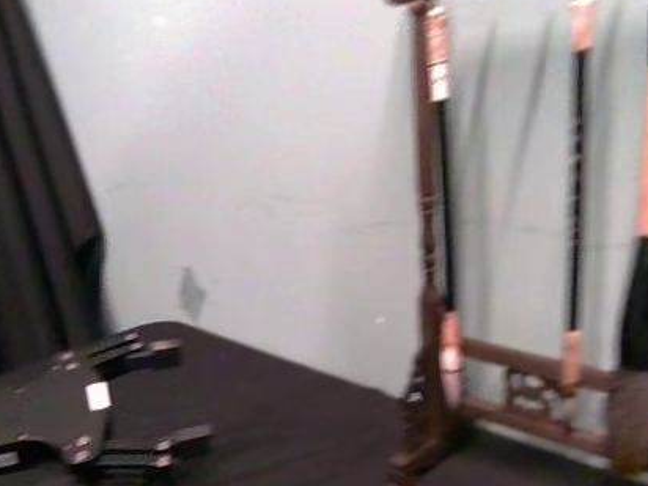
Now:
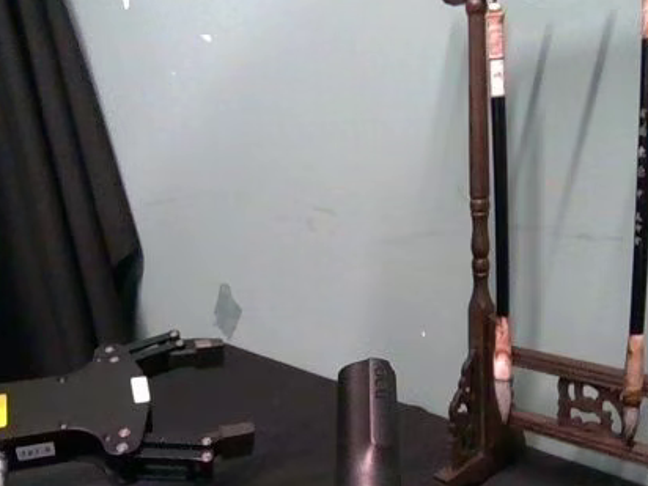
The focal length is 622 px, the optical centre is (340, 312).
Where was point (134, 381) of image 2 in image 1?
[91, 389]
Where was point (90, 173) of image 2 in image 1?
[47, 157]
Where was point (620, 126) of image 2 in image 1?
[560, 128]
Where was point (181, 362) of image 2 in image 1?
[140, 364]
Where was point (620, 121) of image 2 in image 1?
[559, 124]
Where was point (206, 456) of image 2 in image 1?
[162, 461]
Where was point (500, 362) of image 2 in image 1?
[449, 354]
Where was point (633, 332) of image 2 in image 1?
[567, 330]
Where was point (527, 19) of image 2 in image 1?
[472, 18]
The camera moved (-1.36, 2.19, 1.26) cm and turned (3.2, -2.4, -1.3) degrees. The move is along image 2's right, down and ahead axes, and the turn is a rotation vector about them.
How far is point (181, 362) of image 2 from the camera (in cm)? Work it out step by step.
In image 1: (140, 364)
Lens distortion: small
With the camera's turn undone = (140, 364) rotated by (-3.2, 2.4, 1.3) degrees = (166, 394)
Disparity in y = 394 − 362 = 32 px
Pixels from centre = 394 − 312 = 82 px
Depth = (focal length × move down − pixels from centre × move ahead) / disparity = (622 × 2.19 − 82 × 1.26) / 32 = (1362.18 − 103.32) / 32 = 1258.86 / 32 = 39.3 cm
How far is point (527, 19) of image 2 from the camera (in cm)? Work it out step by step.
In image 1: (472, 18)
Lens distortion: small
With the camera's turn undone = (472, 18) rotated by (-3.2, 2.4, 1.3) degrees = (502, 60)
Disparity in y = 60 − 19 = 41 px
Pixels from centre = 60 − 312 = -252 px
Depth = (focal length × move down − pixels from centre × move ahead) / disparity = (622 × 2.19 − (-252) × 1.26) / 41 = (1362.18 − (-317.52)) / 41 = 1679.7 / 41 = 41.0 cm
